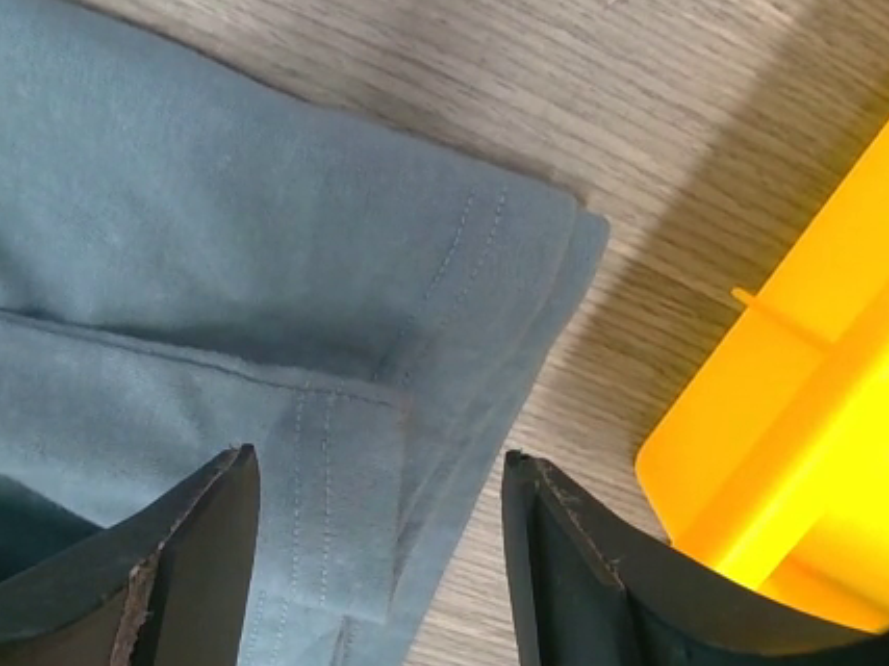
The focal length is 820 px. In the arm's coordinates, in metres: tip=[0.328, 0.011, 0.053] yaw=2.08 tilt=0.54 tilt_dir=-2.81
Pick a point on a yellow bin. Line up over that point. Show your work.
Yellow bin: at (879, 342)
Where the gripper would land: (371, 411)
Offset right in the image ~ 0.077 m
Offset up in the image ~ 0.031 m
Image right, in the arm's axes = (cos(yaw), sin(yaw)) = (cos(2.08), sin(2.08)) = (-0.487, 0.873)
Image up, in the arm's axes = (-sin(yaw), cos(yaw)) = (-0.873, -0.487)
Move = offset right * image right + offset up * image up = 0.077 * (-0.487, 0.873) + 0.031 * (-0.873, -0.487) = (-0.065, 0.052) m
Target = tip + move = (0.328, 0.011) + (-0.065, 0.052) = (0.263, 0.063) m
Distance to move = sqrt((-0.065)**2 + 0.052**2) = 0.083 m
Lined up to begin with (within 0.02 m)? 0.083 >= 0.02, so no
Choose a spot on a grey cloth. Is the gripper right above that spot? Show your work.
Grey cloth: at (51, 259)
Where the gripper would land: (371, 411)
Offset right in the image ~ -0.065 m
Offset up in the image ~ 0.034 m
Image right, in the arm's axes = (cos(yaw), sin(yaw)) = (cos(2.08), sin(2.08)) = (-0.487, 0.873)
Image up, in the arm's axes = (-sin(yaw), cos(yaw)) = (-0.873, -0.487)
Move = offset right * image right + offset up * image up = -0.065 * (-0.487, 0.873) + 0.034 * (-0.873, -0.487) = (0.002, -0.073) m
Target = tip + move = (0.328, 0.011) + (0.002, -0.073) = (0.330, -0.062) m
Distance to move = sqrt(0.002**2 + (-0.073)**2) = 0.073 m
Lined up (within 0.02 m)? 0.073 >= 0.02, so no
